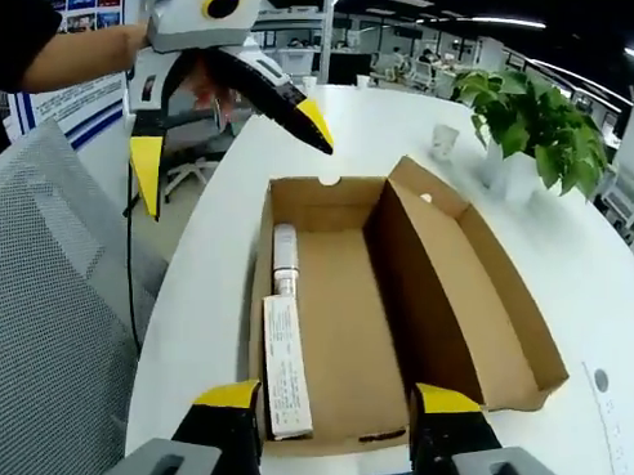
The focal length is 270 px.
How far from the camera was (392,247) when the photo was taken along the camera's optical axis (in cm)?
31.1

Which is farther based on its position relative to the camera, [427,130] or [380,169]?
[427,130]

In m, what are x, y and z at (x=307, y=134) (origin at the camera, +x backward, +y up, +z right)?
(-0.208, 0.083, -0.009)

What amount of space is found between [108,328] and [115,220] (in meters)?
0.129

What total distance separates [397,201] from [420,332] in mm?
152

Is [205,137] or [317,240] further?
[205,137]

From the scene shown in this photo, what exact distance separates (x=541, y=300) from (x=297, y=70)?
7.313 ft

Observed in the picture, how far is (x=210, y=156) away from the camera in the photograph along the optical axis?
2.043m

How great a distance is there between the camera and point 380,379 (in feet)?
0.749

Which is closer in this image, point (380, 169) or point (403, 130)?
point (380, 169)

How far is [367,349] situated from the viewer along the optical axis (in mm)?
253

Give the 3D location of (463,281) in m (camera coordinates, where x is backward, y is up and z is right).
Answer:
(-0.248, -0.043, 0.150)

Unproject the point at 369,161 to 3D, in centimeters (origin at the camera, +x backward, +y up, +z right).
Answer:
(-58.0, 17.0, 11.3)

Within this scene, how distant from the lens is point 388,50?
479.1 centimetres

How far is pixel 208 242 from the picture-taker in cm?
37.1

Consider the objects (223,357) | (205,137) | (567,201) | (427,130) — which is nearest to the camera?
(223,357)

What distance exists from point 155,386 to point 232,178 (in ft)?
1.315

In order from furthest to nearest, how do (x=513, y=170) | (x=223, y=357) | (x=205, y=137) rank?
(x=205, y=137)
(x=513, y=170)
(x=223, y=357)

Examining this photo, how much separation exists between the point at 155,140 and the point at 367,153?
0.547 m

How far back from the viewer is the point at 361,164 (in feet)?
1.870

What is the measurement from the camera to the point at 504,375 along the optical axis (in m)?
0.168

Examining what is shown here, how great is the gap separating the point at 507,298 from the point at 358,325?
19.6 cm

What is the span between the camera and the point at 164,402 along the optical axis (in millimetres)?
200
